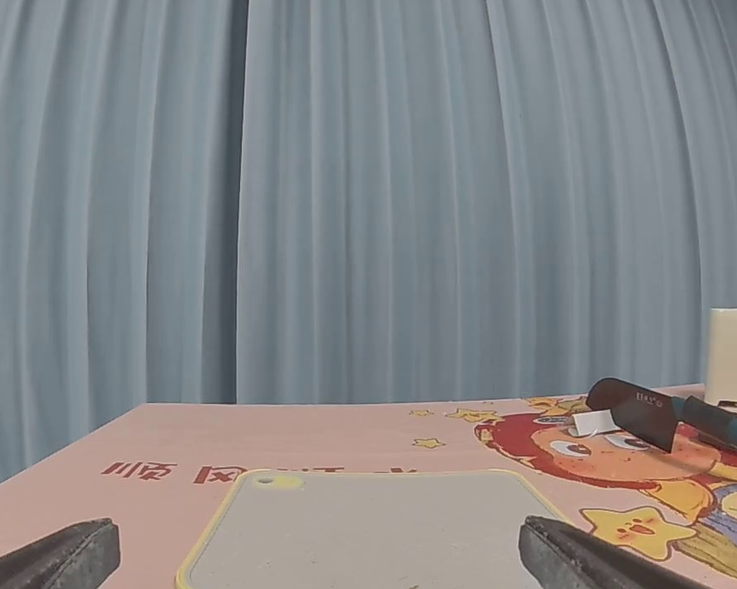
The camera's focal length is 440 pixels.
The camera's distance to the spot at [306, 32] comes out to one hundred twenty-three centimetres.
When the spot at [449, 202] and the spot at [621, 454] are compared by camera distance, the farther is the spot at [449, 202].
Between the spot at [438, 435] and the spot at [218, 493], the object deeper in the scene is the spot at [438, 435].
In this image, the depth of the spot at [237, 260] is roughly one hundred thirteen centimetres.
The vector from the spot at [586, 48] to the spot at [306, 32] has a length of ninety-eight centimetres.
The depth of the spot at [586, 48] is one hundred thirty-eight centimetres.
